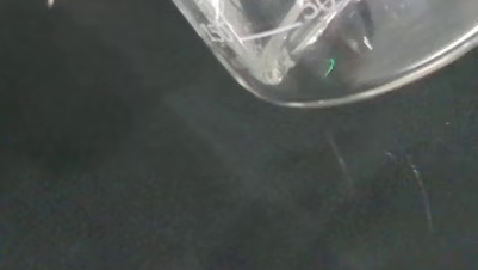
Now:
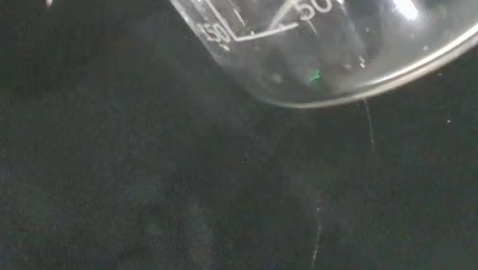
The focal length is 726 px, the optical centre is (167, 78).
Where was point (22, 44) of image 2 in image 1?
[49, 120]
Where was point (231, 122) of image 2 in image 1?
[272, 197]
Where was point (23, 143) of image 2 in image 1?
[52, 223]
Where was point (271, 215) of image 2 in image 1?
out of view
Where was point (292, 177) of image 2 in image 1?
[343, 257]
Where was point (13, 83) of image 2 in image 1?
[41, 159]
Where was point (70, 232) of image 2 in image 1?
out of view
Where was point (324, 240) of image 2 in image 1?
out of view
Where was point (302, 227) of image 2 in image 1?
out of view
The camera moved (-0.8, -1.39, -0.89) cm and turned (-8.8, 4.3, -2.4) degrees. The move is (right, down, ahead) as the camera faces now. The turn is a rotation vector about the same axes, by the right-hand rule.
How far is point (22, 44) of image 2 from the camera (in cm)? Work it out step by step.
In image 1: (49, 120)
Lens distortion: small
With the camera's turn undone = (49, 120) rotated by (8.8, -4.3, 2.4) degrees = (-8, 2)
Shift in y = 2 - 44 = -42 px
Pixels from centre = 2 - 78 = -76 px
Depth = (focal length × move down - pixels from centre × move ahead) / shift = (726 × (-1.39) - (-76) × (-0.89)) / (-42) = (-1009.14 - 67.64) / (-42) = -1076.78 / (-42) = 25.6 cm
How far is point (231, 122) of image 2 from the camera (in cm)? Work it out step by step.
In image 1: (272, 197)
Lens distortion: small
With the camera's turn undone = (272, 197) rotated by (8.8, -4.3, 2.4) degrees = (213, 87)
Shift in y = 87 - 122 = -35 px
Pixels from centre = 87 - 78 = 9 px
Depth = (focal length × move down - pixels from centre × move ahead) / shift = (726 × (-1.39) - 9 × (-0.89)) / (-35) = (-1009.14 - (-8.01)) / (-35) = -1001.13 / (-35) = 28.6 cm
